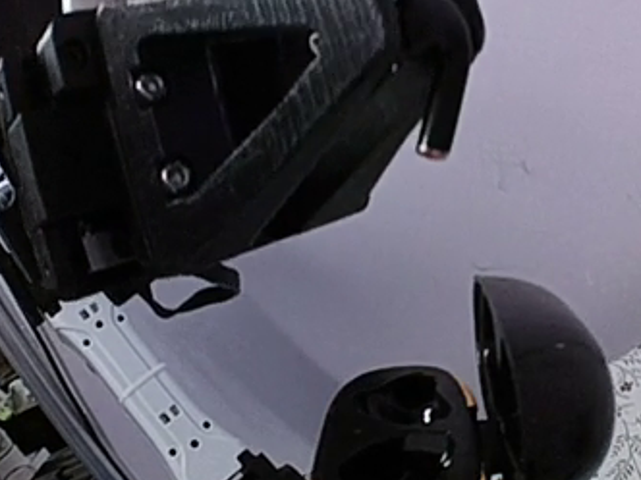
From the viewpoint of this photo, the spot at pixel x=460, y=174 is 641 millimetres away.
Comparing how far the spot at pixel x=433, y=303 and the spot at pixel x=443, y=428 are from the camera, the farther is the spot at pixel x=433, y=303.
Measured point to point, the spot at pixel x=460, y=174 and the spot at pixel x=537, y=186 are 81 millimetres apart.
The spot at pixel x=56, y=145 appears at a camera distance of 147 millimetres.
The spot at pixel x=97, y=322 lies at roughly 505 millimetres from the camera.
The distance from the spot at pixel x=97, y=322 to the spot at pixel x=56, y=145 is 386 millimetres.
